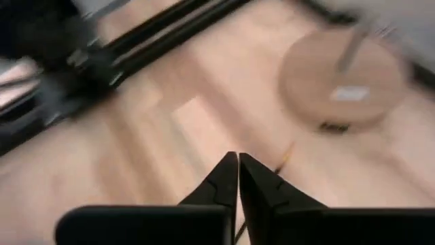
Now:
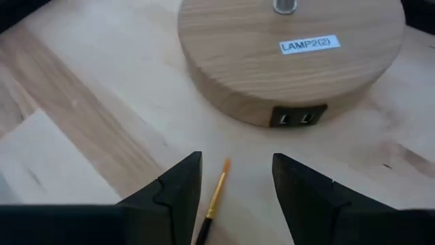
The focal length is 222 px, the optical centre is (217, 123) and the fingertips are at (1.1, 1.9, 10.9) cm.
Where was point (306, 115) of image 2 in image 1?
[339, 127]
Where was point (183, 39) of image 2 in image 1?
[285, 78]
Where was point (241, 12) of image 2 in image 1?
[318, 68]
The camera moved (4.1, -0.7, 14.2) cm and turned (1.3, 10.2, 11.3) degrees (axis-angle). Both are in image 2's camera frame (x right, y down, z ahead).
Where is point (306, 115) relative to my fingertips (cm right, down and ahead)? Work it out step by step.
Same point in image 1: (339, 127)
Lens distortion: small, but the parallax is too slight for a reliable depth
Depth by eye ≈ 12.0 cm
Right of the camera = (x - centre x) × depth / focal length = (306 - 217) × 12.0 / 222 = 4.8 cm
Down from the camera = (y - centre y) × depth / focal length = (115 - 123) × 12.0 / 222 = -0.4 cm
Offset = (right, down, depth) - fingertips = (4.8, -0.4, 12.0) - (1.1, 1.9, 10.9) = (3.7, -2.3, 1.1) cm
Is that point where the fingertips would close? no
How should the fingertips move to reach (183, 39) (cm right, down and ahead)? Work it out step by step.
Same point in image 1: (285, 78)
Lens distortion: small
Without the rotation = (285, 78) rotated by (-1.3, -10.2, -11.3) degrees = (235, 76)
Parallax in x = 235 - 183 = 52 px
Pixels from centre = 235 - 217 = 18 px
Depth = (focal length × move right - pixels from centre × move ahead) / parallax = (222 × 4.1 - 18 × 14.2) / 52 = (910.2 - 255.6) / 52 = 654.6 / 52 = 12.6 cm
Right of the camera = (x - centre x) × depth / focal length = (183 - 217) × 12.6 / 222 = -1.9 cm
Down from the camera = (y - centre y) × depth / focal length = (39 - 123) × 12.6 / 222 = -4.8 cm
Offset = (right, down, depth) - fingertips = (-1.9, -4.8, 12.6) - (1.1, 1.9, 10.9) = (-3.0, -6.7, 1.7) cm
Is that point where the fingertips would close? no
